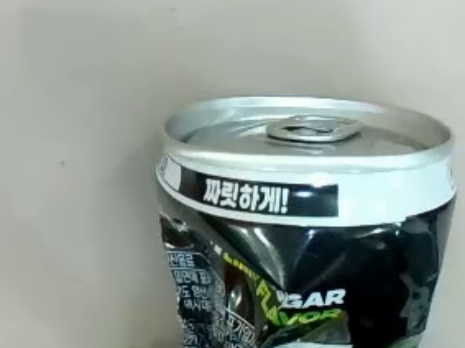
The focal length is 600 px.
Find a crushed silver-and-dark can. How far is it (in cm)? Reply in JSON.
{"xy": [308, 206], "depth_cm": 9.0}
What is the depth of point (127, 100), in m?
0.135
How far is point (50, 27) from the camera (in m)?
0.129
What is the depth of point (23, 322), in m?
0.162
